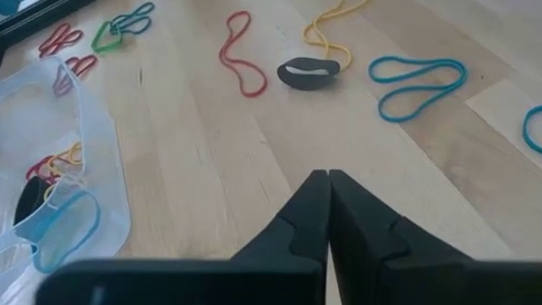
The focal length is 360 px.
> Which is closest to the camera between the spot at (x=114, y=272) and the spot at (x=453, y=99)? Answer in JSON.
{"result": "spot at (x=114, y=272)"}
> Find out if the spot at (x=165, y=128) is farther than 0.54 meters from the camera
Answer in JSON.
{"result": false}
> Please tell me the depth of the spot at (x=50, y=212) as seen from the camera. Give it in metres. Answer in JSON.
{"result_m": 0.235}
> Estimate the real-world distance between the spot at (x=50, y=212) and the spot at (x=453, y=99). Give it in metres. Answer in JSON.
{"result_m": 0.282}
> Let me know the depth of the spot at (x=429, y=42). Give it in metres. Answer in JSON.
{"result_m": 0.297}
> How much is the distance from the spot at (x=315, y=114) to the spot at (x=455, y=127) (metres)? Answer in JSON.
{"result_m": 0.108}
> Depth estimate for the spot at (x=315, y=114), please. Give it in metres. Answer in JSON.
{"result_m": 0.298}
> How far back from the lens is the spot at (x=455, y=127) (metres)? Answer in JSON.
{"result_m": 0.244}
